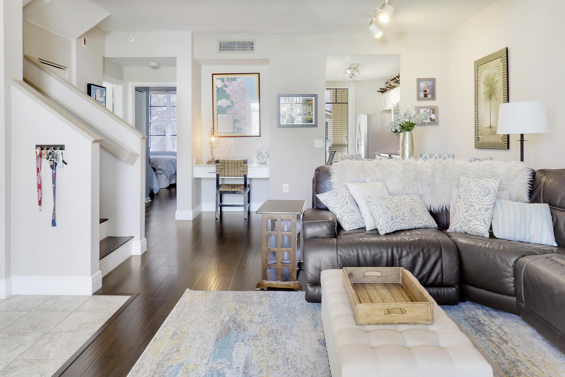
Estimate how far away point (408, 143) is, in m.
3.949
